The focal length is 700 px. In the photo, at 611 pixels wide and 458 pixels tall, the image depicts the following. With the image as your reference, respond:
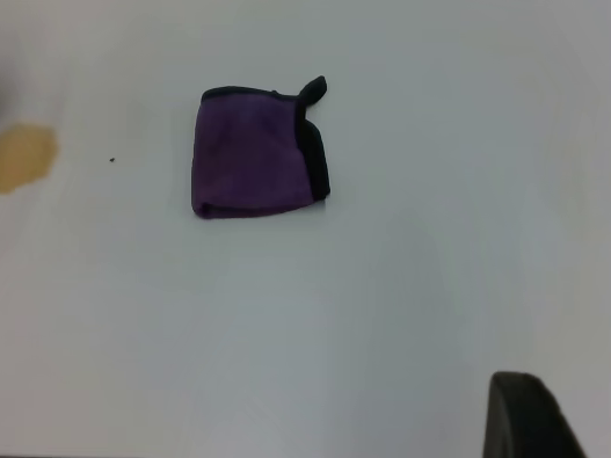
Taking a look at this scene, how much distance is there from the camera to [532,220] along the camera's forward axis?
56.5 cm

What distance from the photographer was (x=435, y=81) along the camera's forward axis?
2.119 feet

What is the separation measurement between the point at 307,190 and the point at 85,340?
0.200 meters

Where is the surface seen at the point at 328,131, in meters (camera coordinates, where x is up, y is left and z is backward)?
(0.085, -0.020, -0.613)

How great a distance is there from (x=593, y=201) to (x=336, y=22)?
0.956ft

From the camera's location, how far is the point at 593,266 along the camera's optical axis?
543 millimetres

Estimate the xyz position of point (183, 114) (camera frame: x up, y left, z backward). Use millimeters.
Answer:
(101, 107, -621)

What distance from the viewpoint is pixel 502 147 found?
60.5cm

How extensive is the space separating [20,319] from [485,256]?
34.9 cm

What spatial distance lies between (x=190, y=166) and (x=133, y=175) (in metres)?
0.047

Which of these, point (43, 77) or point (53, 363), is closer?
point (53, 363)

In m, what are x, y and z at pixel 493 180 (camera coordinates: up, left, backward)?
(0.040, -0.156, -0.586)

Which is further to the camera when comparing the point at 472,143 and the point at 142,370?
the point at 472,143

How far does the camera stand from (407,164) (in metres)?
0.594

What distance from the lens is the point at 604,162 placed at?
0.598 meters

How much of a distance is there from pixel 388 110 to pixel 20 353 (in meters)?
0.358

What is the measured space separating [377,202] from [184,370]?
0.203 meters

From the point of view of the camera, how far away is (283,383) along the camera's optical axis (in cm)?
49.0

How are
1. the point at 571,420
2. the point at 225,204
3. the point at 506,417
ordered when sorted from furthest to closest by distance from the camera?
the point at 225,204
the point at 571,420
the point at 506,417

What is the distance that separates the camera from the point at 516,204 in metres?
0.574

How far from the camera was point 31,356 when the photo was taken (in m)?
0.499

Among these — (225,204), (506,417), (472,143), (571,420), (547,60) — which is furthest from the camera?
(547,60)

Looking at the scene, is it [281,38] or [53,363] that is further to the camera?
[281,38]
